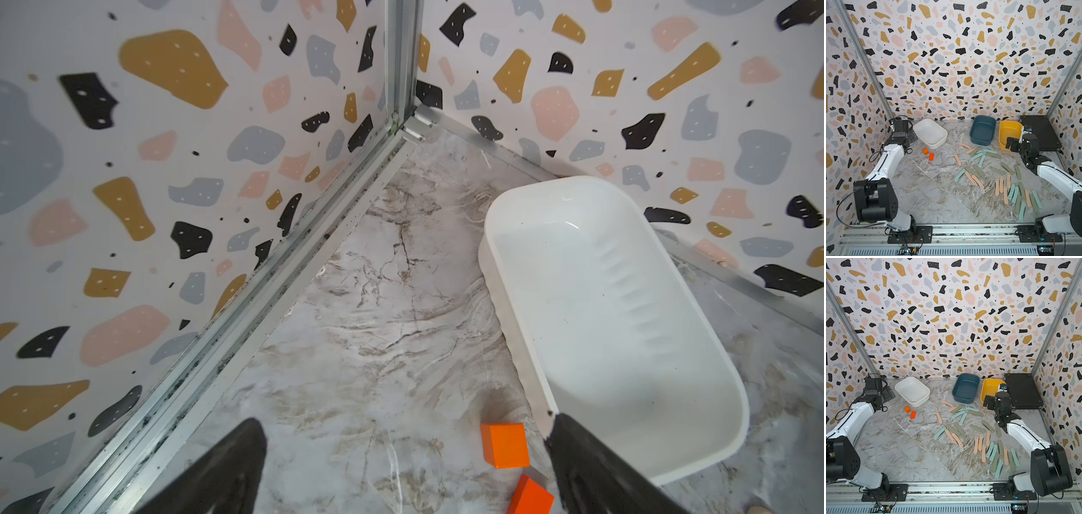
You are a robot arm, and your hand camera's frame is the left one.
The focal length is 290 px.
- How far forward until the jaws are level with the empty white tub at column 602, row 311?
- 19.4 cm.
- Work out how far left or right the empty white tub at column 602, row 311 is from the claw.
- Right 21.0 cm.
